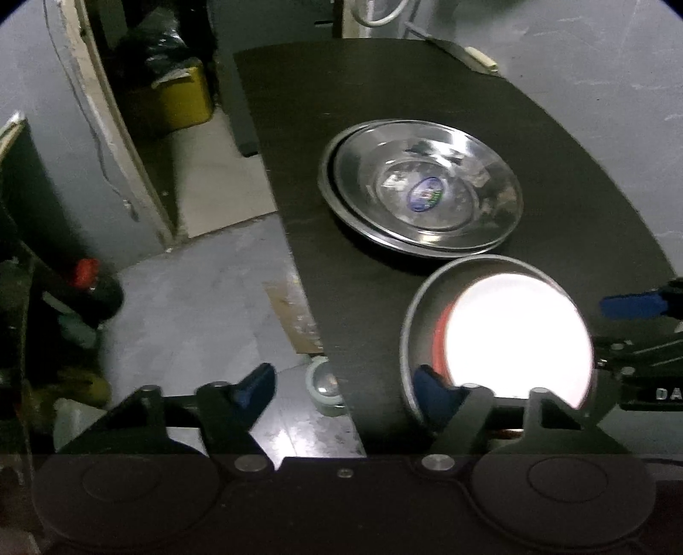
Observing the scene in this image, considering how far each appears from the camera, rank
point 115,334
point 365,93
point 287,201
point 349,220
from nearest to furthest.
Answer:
point 349,220
point 287,201
point 365,93
point 115,334

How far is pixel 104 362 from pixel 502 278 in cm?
123.5

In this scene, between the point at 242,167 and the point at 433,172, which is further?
the point at 242,167

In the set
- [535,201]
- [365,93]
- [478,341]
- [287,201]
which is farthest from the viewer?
[365,93]

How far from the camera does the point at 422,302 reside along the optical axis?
167mm

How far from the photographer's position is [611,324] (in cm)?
22.2

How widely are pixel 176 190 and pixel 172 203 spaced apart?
0.476 ft

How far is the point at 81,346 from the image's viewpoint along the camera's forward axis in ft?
2.748

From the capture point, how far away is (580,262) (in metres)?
0.254

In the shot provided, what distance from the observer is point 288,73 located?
1.278 feet

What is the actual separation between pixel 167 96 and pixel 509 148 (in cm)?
167.0

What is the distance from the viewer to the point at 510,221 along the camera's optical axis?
223mm

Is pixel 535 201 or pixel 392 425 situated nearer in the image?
pixel 392 425

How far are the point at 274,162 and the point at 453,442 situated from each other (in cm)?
28.8

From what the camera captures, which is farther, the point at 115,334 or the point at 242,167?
the point at 242,167

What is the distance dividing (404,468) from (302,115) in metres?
0.370

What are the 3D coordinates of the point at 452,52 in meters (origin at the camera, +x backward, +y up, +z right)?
(-0.485, 0.492, 0.218)

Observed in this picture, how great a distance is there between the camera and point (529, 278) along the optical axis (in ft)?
0.524

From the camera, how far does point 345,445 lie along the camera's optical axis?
84.7cm

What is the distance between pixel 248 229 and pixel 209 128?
831 mm

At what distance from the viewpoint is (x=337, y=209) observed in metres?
0.218

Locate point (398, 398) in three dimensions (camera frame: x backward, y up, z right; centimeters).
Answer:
(-19.0, -6.5, 3.3)

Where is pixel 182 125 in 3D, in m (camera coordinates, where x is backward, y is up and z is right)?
(-1.435, 0.943, -0.916)
